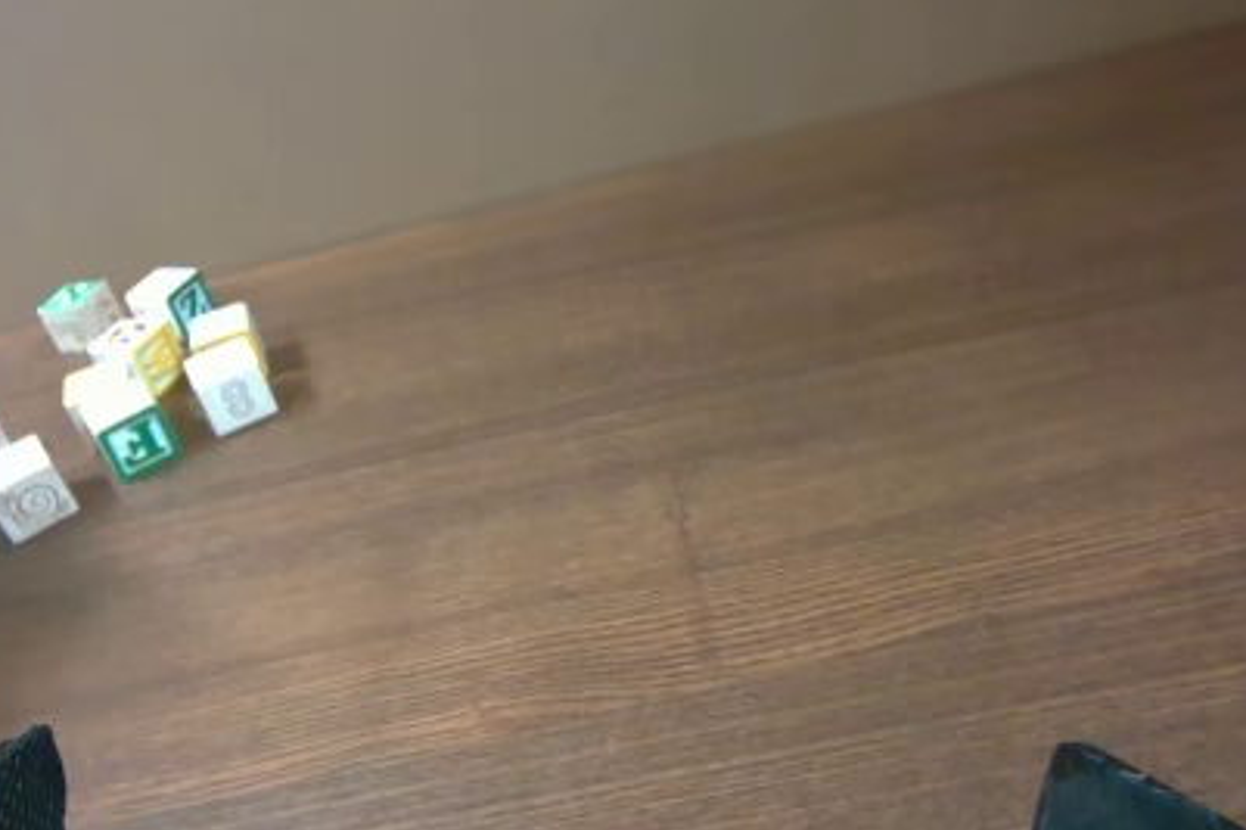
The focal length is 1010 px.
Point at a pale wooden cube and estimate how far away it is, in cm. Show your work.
Pixel: (23, 489)
Edge pixels: (1, 453), (45, 528)
Size in the image = sqrt((45 - 1)^2 + (528 - 453)^2) = 87 px
Actual size ≈ 3.7 cm
Depth = focal length * actual size / size in the image = 1010 * 3.7 / 87 = 43.0 cm
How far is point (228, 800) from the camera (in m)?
0.302
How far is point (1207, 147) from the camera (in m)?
0.490
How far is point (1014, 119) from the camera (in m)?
0.558
